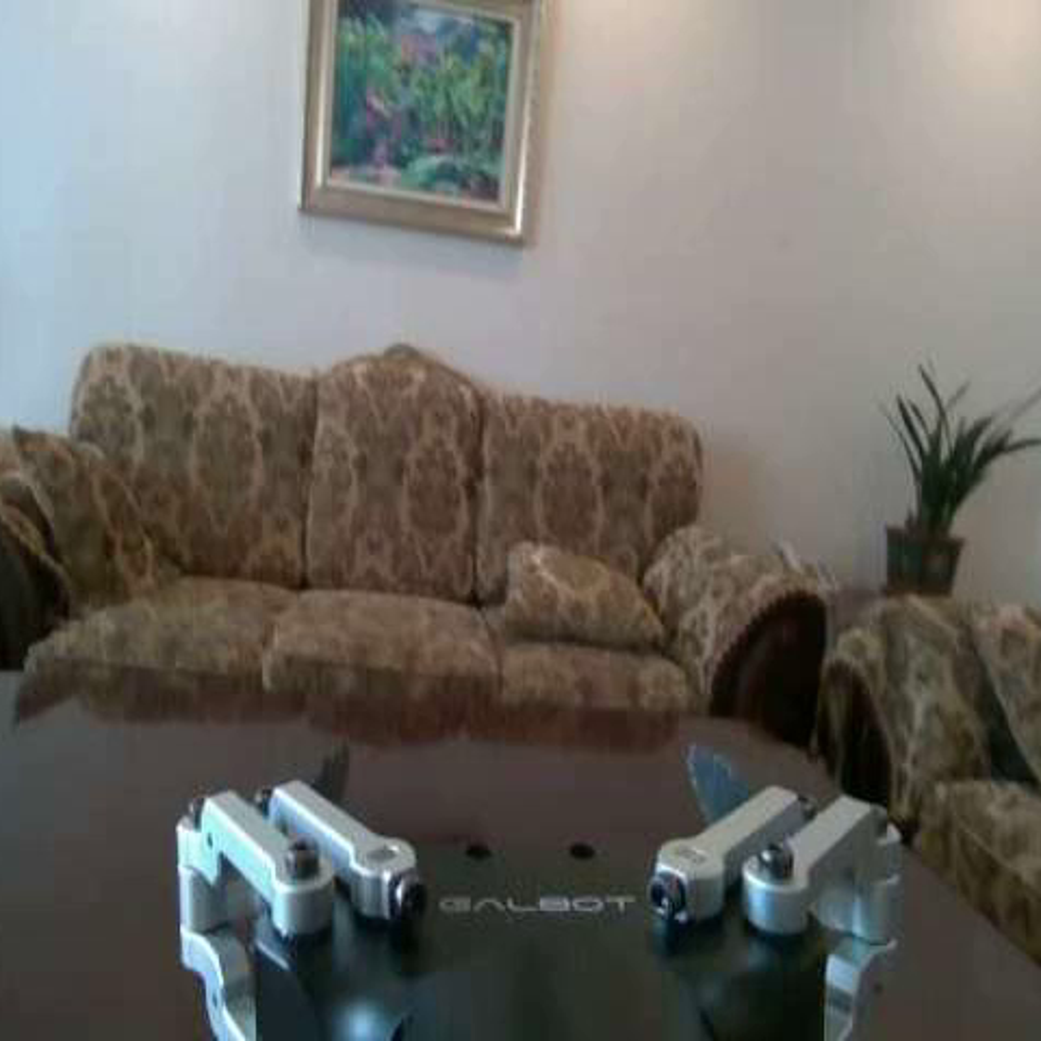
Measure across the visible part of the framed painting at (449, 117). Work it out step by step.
Physical size ≈ 78.5 cm
Edges: (307, 111), (533, 122)
Apparent size = sqrt((533 - 307)^2 + (122 - 111)^2) = 226 px
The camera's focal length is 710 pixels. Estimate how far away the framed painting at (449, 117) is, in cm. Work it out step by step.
Depth = focal length * physical size / apparent size = 710 * 78.5 / 226 = 246.6 cm
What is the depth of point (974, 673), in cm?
148.0
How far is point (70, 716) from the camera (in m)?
1.128
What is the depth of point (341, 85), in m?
2.426
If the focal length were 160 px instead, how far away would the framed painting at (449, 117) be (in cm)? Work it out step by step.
Depth = focal length * physical size / apparent size = 160 * 78.5 / 226 = 55.6 cm
